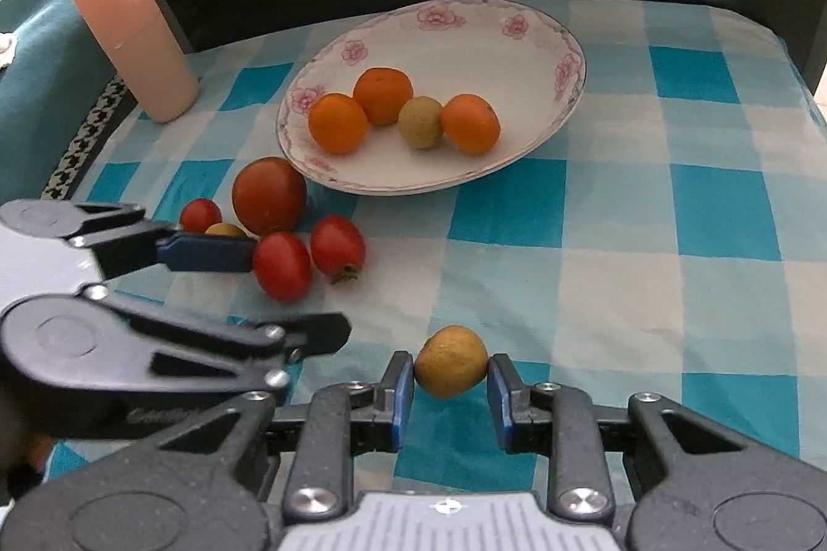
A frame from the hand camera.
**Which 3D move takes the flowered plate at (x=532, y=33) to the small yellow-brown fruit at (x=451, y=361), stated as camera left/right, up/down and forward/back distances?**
left 5.3cm, down 17.5cm, back 13.0cm

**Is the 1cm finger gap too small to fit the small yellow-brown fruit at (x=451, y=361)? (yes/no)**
yes

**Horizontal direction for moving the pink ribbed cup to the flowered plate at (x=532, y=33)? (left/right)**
right

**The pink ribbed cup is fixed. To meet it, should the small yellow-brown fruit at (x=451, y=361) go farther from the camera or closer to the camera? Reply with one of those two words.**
farther

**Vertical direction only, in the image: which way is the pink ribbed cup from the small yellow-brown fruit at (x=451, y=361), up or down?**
up

